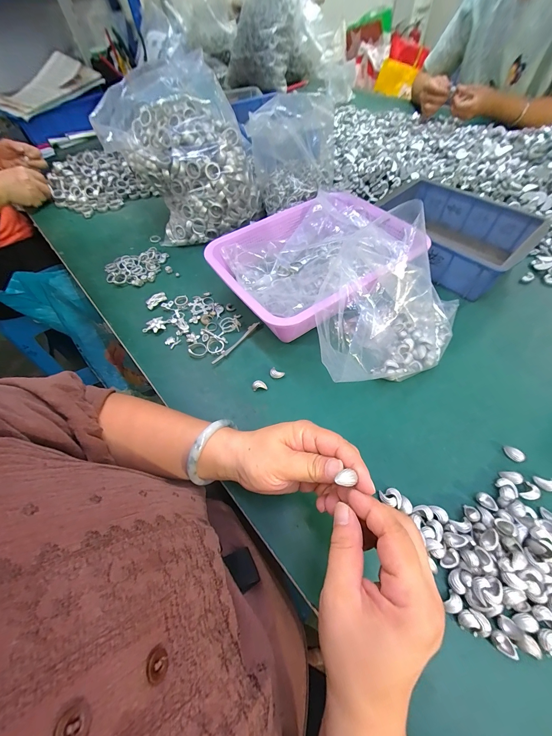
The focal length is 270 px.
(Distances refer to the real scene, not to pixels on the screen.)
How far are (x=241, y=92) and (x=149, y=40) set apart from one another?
1.080 feet

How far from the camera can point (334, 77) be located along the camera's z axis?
36.30 inches

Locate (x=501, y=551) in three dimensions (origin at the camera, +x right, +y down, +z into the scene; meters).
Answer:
(0.209, 0.170, 0.254)

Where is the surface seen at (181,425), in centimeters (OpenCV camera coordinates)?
(-9.8, 5.9, 28.3)

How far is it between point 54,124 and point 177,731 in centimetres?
128.9

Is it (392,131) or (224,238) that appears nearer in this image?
(224,238)

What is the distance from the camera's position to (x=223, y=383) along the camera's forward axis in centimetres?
38.5

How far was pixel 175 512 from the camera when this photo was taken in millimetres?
210

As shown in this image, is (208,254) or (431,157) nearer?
(208,254)

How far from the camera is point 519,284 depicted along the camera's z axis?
0.467 m

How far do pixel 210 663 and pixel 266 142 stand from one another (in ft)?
2.196

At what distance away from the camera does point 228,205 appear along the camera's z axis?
1.658 ft

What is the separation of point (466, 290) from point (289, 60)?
1.177 m

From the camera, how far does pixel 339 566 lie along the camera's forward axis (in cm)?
17.3

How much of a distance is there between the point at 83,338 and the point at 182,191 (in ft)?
1.925

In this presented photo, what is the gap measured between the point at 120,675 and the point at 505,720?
28.8cm

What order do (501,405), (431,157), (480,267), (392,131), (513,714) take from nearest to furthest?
(513,714), (501,405), (480,267), (431,157), (392,131)

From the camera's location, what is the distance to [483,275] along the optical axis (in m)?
0.411

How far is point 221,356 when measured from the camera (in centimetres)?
40.7

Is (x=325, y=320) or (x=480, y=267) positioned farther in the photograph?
(x=480, y=267)

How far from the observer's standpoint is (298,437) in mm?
235

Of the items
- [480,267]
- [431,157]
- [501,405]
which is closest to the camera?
[501,405]

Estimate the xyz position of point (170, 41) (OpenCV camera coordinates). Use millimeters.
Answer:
(-366, -1133, 953)
